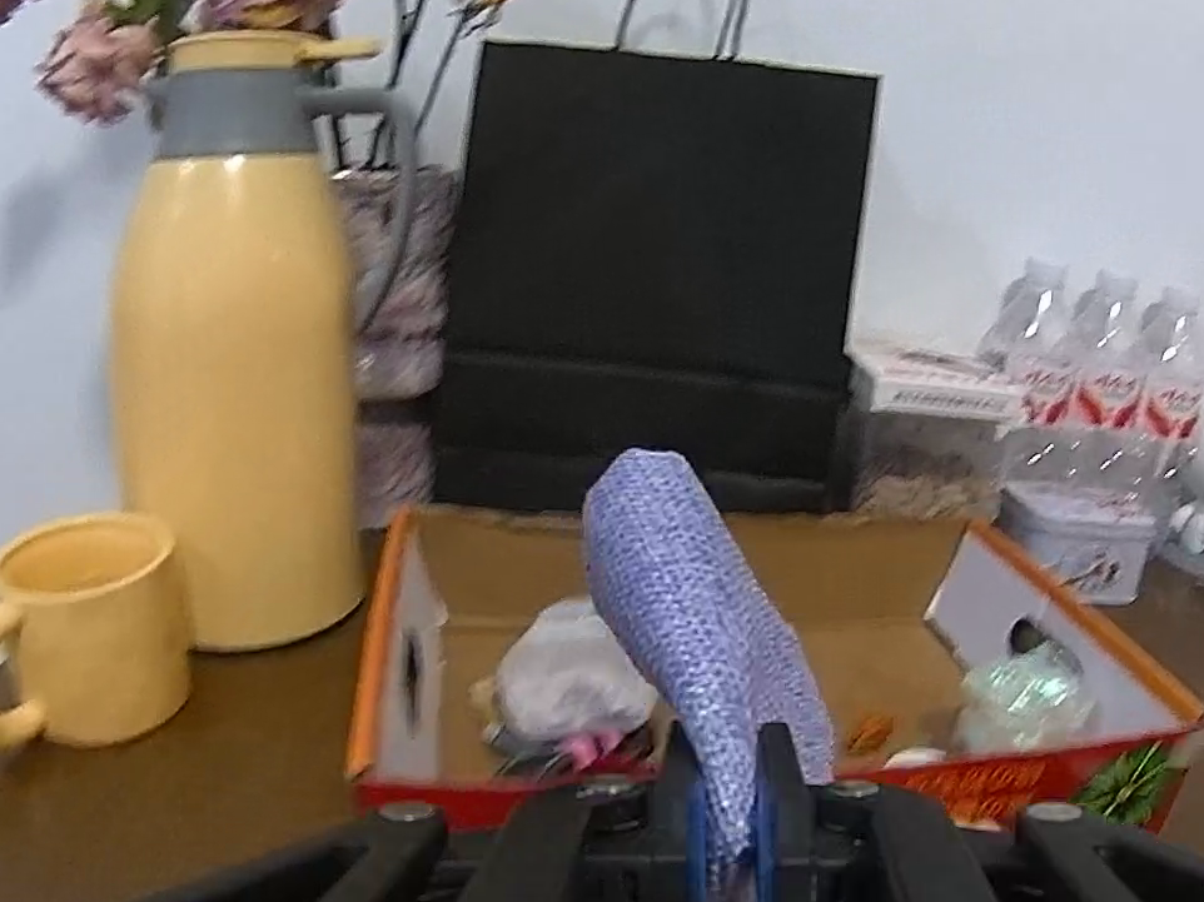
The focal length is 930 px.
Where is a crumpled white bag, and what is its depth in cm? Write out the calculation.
Pixel: (570, 673)
Opposite edges: (525, 630), (595, 729)
Apparent span = √((595 - 525)² + (729 - 630)²) = 121 px
Physical span ≈ 5.2 cm
Distance from the camera = focal length · physical span / apparent span = 930 · 5.2 / 121 = 40.0 cm
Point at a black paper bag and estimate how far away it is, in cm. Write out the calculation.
Pixel: (663, 273)
Opposite edges: (445, 272), (852, 298)
Apparent span = √((852 - 445)² + (298 - 272)²) = 408 px
Physical span ≈ 25.5 cm
Distance from the camera = focal length · physical span / apparent span = 930 · 25.5 / 408 = 58.1 cm
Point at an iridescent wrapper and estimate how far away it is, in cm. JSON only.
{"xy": [1026, 692], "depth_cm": 39.3}
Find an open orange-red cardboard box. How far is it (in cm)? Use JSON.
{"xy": [894, 603], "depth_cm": 55.3}
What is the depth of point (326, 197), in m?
0.421
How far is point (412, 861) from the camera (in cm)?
8.6
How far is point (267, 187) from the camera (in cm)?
38.8
